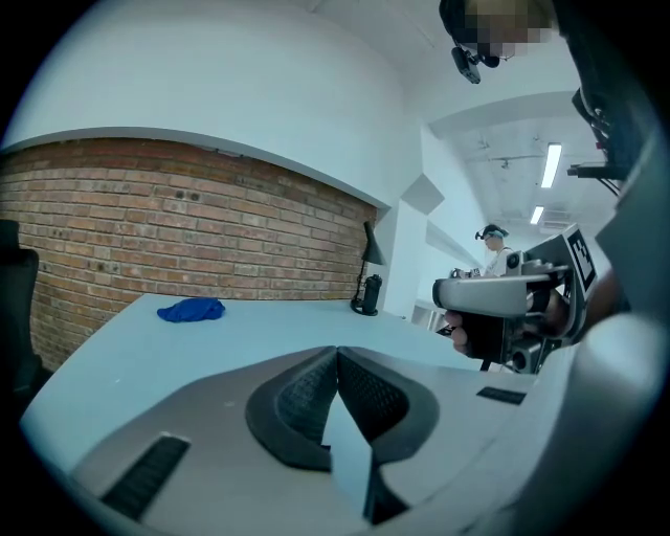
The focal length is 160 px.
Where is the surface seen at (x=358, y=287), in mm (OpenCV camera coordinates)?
(146, 123, 949)

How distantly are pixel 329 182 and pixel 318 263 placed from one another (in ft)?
1.465

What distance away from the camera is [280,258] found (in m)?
0.765

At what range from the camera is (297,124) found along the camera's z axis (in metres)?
0.569

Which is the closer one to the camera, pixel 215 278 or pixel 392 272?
pixel 215 278

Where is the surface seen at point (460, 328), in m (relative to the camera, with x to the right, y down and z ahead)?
(0.120, 0.058, 0.122)

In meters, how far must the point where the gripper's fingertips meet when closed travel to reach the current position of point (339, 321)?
0.577

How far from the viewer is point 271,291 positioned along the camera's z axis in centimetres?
76.1

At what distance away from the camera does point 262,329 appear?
1.570 feet

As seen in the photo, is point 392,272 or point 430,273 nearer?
point 392,272

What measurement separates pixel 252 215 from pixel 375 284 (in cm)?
67.9

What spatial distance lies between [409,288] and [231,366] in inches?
44.90

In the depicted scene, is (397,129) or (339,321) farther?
(397,129)

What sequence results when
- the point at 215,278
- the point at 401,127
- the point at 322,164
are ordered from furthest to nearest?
the point at 401,127, the point at 322,164, the point at 215,278

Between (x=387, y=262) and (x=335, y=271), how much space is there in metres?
0.342

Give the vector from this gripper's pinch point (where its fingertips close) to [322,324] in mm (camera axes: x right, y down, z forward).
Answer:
(-55, 176, 504)

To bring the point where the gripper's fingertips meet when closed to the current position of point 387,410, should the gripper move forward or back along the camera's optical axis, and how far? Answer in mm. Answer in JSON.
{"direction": "back", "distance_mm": 52}

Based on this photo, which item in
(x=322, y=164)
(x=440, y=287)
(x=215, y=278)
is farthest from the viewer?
(x=322, y=164)

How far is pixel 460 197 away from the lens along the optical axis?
1.827 metres

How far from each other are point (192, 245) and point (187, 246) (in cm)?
1.9

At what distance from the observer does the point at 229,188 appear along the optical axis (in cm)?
58.5

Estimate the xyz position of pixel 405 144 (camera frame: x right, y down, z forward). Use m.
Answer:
(0.500, -0.863, 0.894)

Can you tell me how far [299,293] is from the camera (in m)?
0.851

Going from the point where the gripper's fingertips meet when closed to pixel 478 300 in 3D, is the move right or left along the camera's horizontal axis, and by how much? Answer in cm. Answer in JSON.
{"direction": "right", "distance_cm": 10.2}

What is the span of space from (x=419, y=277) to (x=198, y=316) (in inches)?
52.85

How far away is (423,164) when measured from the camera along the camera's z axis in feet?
2.635

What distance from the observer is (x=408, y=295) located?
1106mm
